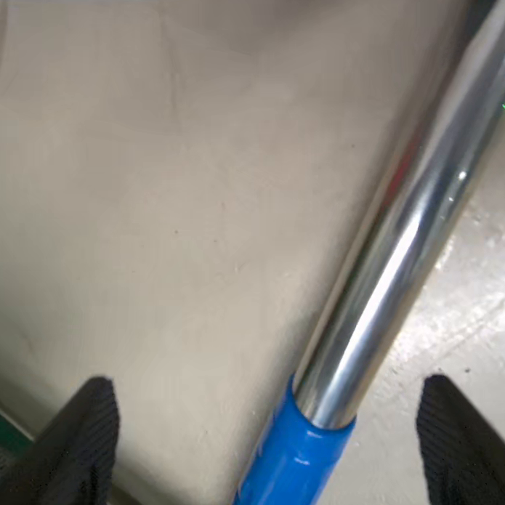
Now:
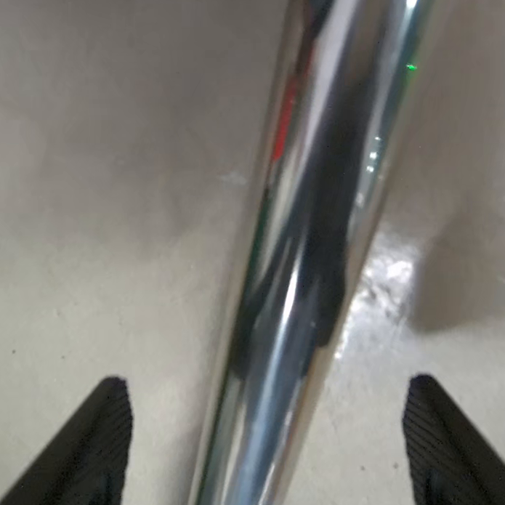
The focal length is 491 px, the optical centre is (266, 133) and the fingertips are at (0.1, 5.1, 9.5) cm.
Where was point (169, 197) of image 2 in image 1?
[334, 123]
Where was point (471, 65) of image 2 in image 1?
out of view
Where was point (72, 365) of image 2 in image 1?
[221, 248]
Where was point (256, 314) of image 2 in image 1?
[375, 240]
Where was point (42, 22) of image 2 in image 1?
out of view
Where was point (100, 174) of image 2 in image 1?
[285, 99]
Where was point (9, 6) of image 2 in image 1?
out of view
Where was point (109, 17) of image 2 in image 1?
out of view
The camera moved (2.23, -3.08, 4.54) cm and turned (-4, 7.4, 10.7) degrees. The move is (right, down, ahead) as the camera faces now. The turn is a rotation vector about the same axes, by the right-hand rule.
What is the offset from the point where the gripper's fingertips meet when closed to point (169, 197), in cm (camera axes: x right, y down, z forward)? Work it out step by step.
Match in image 1: (334, 123)
Lens distortion: small
With the camera's turn undone = (334, 123) rotated by (4, -7.4, -10.7) degrees = (264, 82)
Shift in y = 82 - 197 = -115 px
Pixels from centre = 82 - 133 = -51 px
Depth = (focal length * move down - pixels from centre * move ahead) / shift = (491 * (-3.08) - (-51) * 4.54) / (-115) = (-1512.28 - (-231.54)) / (-115) = -1280.74 / (-115) = 11.1 cm
Right of the camera = (x - centre x) * depth / focal length = (169 - 266) * 11.1 / 491 = -2.2 cm
Down from the camera = (y - centre y) * depth / focal length = (197 - 133) * 11.1 / 491 = 1.4 cm
Offset = (right, down, depth) - fingertips = (-2.2, 1.4, 11.1) - (0.1, 5.1, 9.5) = (-2.3, -3.7, 1.6) cm
Between the fingers? no
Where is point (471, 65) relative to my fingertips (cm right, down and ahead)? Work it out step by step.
Match in image 1: out of view, so can't triangulate
Depth by eye ~ 8.8 cm
Right of the camera = (x - centre x) * depth / focal length = (471 - 266) * 8.8 / 491 = 3.7 cm
Down from the camera = (y - centre y) * depth / focal length = (65 - 133) * 8.8 / 491 = -1.2 cm
Offset = (right, down, depth) - fingertips = (3.7, -1.2, 8.8) - (0.1, 5.1, 9.5) = (3.6, -6.3, -0.7) cm
Between the fingers? no
